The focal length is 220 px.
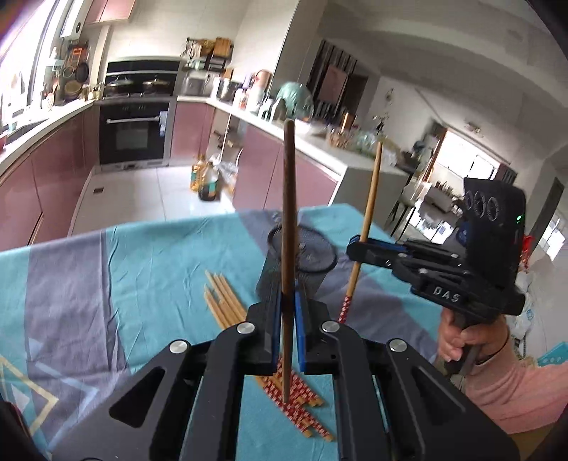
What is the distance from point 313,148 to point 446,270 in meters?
0.795

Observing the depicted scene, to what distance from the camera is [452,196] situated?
379.8 cm

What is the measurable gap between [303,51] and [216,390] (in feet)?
6.970

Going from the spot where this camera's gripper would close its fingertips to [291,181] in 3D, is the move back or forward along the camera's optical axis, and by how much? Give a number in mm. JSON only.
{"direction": "back", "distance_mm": 36}

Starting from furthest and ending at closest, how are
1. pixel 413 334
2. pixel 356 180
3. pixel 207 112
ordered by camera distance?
pixel 207 112 → pixel 356 180 → pixel 413 334

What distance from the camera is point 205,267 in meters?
0.302

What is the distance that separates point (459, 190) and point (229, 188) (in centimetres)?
528.0

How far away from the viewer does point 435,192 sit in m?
3.816

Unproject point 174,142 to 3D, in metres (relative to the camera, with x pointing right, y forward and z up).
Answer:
(-1.189, 2.001, 0.933)

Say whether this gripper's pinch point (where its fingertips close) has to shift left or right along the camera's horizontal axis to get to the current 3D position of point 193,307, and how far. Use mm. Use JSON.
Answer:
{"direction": "left", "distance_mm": 115}

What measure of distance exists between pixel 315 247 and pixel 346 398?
0.774ft

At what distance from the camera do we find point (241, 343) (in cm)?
7.1

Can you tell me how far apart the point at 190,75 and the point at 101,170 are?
1508 millimetres

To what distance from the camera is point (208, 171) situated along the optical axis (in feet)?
5.581

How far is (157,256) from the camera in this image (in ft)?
0.931

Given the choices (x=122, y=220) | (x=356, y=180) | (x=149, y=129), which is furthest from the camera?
(x=149, y=129)

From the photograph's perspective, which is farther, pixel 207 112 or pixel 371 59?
pixel 371 59

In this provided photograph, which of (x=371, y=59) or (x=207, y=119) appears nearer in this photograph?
(x=207, y=119)

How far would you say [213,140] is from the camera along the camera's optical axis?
189.8 cm

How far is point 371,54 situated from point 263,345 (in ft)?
14.088

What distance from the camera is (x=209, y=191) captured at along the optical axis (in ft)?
5.799

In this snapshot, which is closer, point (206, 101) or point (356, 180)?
point (356, 180)

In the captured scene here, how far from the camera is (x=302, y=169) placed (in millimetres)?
922

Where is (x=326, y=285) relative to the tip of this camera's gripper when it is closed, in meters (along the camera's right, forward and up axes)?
(0.065, 0.211, -0.056)

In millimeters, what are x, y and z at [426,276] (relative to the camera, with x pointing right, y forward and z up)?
(97, 125, -32)

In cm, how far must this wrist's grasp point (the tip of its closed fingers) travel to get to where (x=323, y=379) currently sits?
16.8

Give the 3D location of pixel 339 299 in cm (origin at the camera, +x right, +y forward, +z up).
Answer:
(8.5, 32.4, -11.0)
